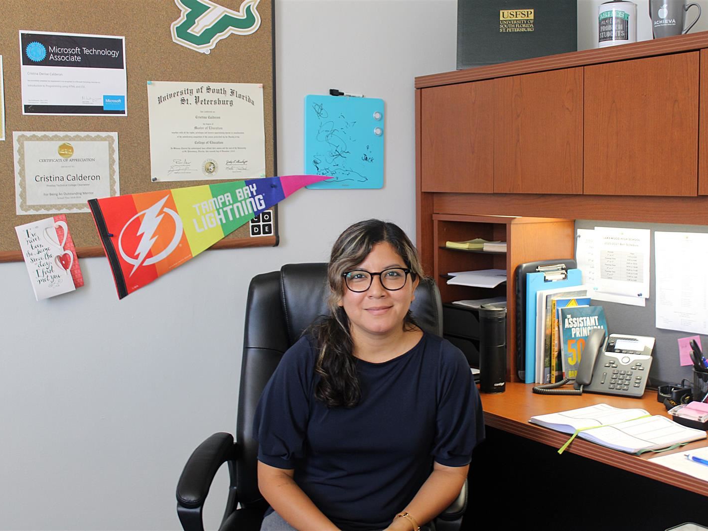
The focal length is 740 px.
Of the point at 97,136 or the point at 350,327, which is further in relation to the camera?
the point at 97,136

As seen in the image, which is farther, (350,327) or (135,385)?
(135,385)

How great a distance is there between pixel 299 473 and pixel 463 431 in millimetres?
399

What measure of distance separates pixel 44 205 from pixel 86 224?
0.41 ft

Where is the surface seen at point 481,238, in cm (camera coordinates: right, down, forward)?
(47, -10, 273)

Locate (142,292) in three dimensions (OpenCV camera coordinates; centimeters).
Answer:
(-65, 8, 227)

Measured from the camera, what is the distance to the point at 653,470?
1654mm

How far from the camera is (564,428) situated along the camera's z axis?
187 centimetres

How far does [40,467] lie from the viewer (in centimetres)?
218

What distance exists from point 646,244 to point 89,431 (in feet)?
5.91

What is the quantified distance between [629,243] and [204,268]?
136 centimetres

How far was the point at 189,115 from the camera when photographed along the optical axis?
7.49 feet

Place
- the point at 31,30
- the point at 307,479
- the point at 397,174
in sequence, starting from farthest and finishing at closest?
the point at 397,174
the point at 31,30
the point at 307,479

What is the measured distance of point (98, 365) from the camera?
224 centimetres

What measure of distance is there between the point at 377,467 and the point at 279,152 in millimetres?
1170

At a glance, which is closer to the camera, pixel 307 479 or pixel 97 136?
pixel 307 479

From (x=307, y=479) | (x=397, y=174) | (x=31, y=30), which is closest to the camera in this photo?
(x=307, y=479)

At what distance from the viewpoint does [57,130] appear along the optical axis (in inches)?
83.1

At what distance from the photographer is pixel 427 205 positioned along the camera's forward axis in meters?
2.67

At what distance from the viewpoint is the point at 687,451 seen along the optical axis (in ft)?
5.67

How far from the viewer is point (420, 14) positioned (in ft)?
8.72

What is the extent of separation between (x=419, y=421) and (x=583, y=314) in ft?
2.97

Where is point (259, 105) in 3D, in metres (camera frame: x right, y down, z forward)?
(-0.30, -0.51, 2.39)
